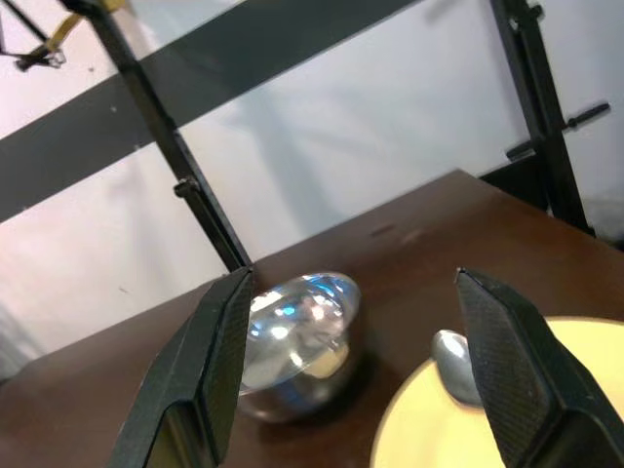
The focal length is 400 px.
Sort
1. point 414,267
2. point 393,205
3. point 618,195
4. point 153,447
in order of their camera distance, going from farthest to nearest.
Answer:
point 618,195 → point 393,205 → point 414,267 → point 153,447

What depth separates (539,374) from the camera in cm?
6.9

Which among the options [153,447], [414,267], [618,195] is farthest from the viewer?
[618,195]

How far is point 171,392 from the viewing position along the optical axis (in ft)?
0.215

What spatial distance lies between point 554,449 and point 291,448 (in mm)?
246

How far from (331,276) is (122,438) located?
0.997ft

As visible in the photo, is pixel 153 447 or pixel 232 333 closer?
pixel 153 447

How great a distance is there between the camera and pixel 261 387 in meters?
0.275

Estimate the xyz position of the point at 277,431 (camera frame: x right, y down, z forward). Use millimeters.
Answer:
(-25, 155, 300)

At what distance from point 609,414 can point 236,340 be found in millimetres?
69

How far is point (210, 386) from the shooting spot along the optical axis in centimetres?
7.0

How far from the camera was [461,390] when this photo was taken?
9.30 inches

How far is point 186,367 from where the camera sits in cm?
7.0

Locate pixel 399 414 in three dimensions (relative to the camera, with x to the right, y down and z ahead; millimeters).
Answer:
(54, 114, 239)

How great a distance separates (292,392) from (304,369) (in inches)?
0.75

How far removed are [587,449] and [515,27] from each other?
3.036ft

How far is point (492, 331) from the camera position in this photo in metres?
0.087

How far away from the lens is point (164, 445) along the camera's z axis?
0.062 metres

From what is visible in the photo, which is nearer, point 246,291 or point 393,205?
point 246,291

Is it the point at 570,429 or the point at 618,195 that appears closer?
the point at 570,429

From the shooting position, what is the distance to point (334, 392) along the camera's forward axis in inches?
11.43

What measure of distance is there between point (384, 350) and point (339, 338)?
5.7cm

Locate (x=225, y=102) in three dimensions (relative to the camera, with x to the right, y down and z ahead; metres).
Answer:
(-0.215, -0.318, 1.001)
